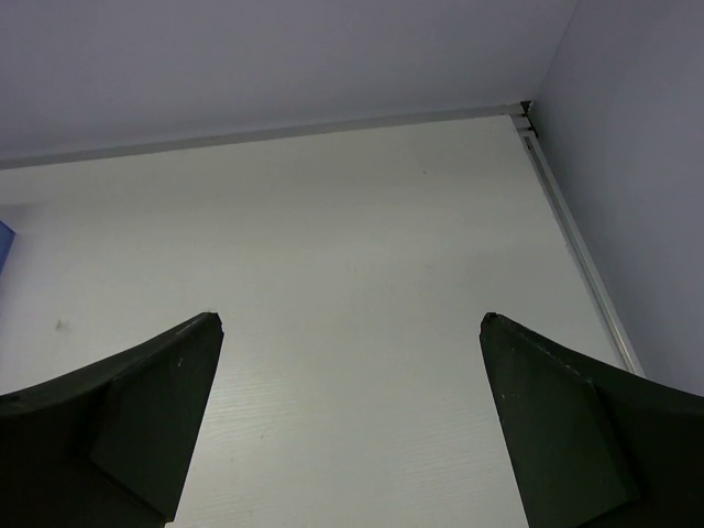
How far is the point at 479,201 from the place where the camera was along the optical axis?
569 millimetres

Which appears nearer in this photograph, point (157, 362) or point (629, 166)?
point (157, 362)

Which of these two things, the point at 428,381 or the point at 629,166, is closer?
the point at 428,381

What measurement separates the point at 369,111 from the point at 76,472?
0.649m

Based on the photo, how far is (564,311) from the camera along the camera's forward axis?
0.493 metres

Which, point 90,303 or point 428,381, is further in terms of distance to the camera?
point 90,303

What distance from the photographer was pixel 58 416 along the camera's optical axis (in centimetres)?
7.0

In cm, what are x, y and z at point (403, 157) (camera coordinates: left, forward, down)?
(-7.7, 60.7, -14.6)

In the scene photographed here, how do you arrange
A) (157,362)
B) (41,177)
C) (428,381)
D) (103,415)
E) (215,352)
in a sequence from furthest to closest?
(41,177)
(428,381)
(215,352)
(157,362)
(103,415)

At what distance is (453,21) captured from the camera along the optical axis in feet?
1.796

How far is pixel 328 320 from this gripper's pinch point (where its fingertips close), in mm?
347

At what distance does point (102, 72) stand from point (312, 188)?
0.305m

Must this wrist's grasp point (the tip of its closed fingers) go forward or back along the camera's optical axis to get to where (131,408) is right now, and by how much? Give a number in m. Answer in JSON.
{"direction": "back", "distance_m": 0.057}

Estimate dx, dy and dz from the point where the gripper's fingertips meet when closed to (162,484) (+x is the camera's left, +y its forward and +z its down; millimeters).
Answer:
(46, -43, 34)

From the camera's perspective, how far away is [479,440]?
428 mm

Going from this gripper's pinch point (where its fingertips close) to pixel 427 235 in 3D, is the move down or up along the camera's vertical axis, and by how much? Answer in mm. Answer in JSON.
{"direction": "up", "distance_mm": 54}

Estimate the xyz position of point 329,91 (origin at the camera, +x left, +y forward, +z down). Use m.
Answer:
(0.027, 0.619, -0.244)

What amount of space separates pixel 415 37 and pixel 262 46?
198 millimetres

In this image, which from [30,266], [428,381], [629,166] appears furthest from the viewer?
[30,266]

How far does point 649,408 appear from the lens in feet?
0.216

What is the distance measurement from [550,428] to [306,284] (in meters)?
0.429

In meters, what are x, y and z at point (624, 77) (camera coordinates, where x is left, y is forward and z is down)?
(-0.308, 0.478, -0.206)

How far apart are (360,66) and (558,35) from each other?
0.272 meters

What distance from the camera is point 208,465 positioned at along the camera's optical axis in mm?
421

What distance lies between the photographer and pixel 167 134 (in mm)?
649

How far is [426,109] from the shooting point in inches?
26.40

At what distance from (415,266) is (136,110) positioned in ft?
1.456
